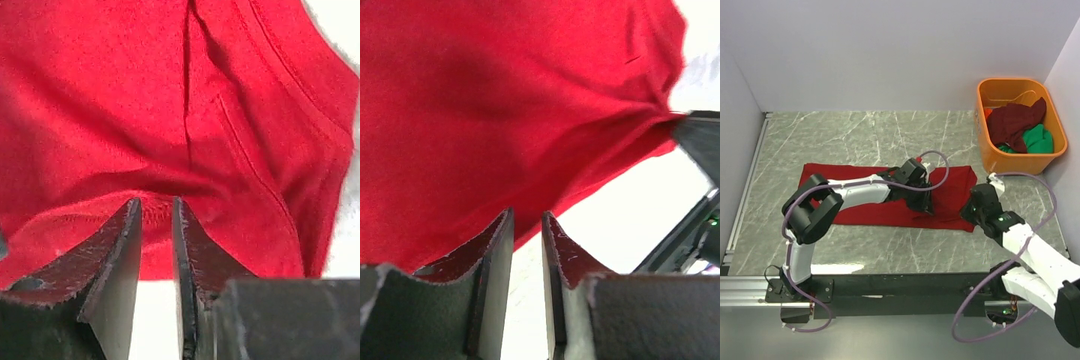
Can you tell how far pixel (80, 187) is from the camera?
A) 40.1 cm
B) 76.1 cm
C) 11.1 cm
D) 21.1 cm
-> D
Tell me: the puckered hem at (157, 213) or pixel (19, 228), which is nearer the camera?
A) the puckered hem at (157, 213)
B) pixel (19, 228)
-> A
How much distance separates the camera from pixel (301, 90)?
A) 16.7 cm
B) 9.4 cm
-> A
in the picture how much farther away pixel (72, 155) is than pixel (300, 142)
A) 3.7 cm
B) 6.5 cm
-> A
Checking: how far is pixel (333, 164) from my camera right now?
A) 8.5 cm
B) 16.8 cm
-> B
